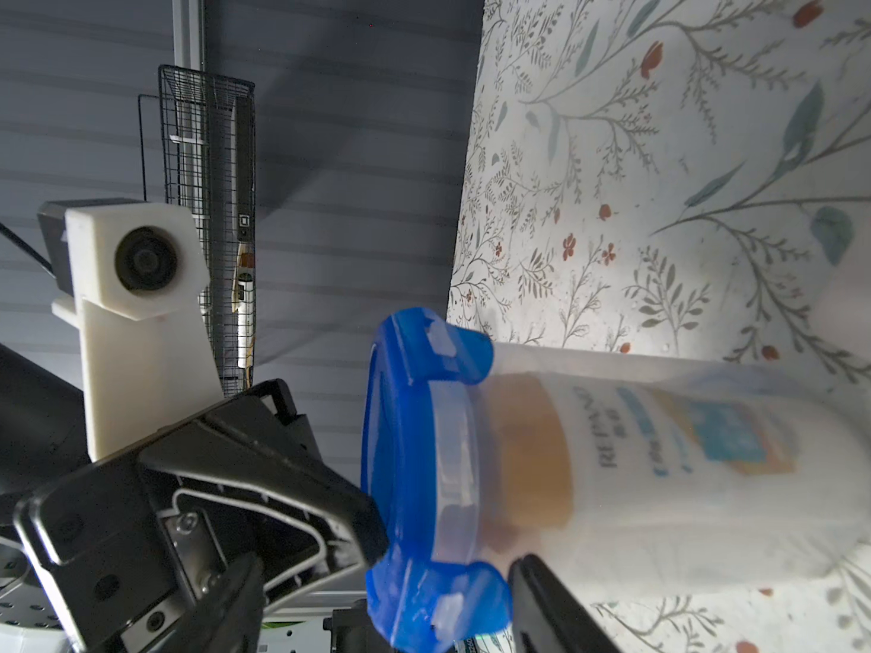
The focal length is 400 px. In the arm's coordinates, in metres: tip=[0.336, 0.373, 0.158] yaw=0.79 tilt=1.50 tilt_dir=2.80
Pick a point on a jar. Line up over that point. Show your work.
Jar: pixel (732, 549)
Going straight down, the gripper lands at: (393, 576)
Gap right in the image: about -0.001 m
Gap up in the image: about 0.011 m
Image right, in the arm's axes = (cos(yaw), sin(yaw)) = (cos(0.79), sin(0.79)) = (0.704, 0.710)
Image up, in the arm's axes = (-sin(yaw), cos(yaw)) = (-0.710, 0.704)
Move = gap right * image right + gap up * image up = -0.001 * (0.704, 0.710) + 0.011 * (-0.710, 0.704) = (-0.009, 0.007) m
Target = tip + move = (0.336, 0.373) + (-0.009, 0.007) = (0.327, 0.380) m
Length of the move = sqrt((-0.009)^2 + 0.007^2) = 0.011 m
Lined up already (within 0.02 m)? 0.011 < 0.02, so yes
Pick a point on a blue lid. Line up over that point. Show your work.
Blue lid: pixel (418, 431)
Going straight down, the gripper lands at: (393, 576)
Gap right in the image: about 0.019 m
Gap up in the image: about 0.026 m
Image right, in the arm's axes = (cos(yaw), sin(yaw)) = (cos(0.79), sin(0.79)) = (0.704, 0.710)
Image up, in the arm's axes = (-sin(yaw), cos(yaw)) = (-0.710, 0.704)
Move = gap right * image right + gap up * image up = 0.019 * (0.704, 0.710) + 0.026 * (-0.710, 0.704) = (-0.005, 0.032) m
Target = tip + move = (0.336, 0.373) + (-0.005, 0.032) = (0.331, 0.405) m
Length of the move = sqrt((-0.005)^2 + 0.032^2) = 0.032 m
Lined up already (within 0.02 m)? 0.032 >= 0.02, so no
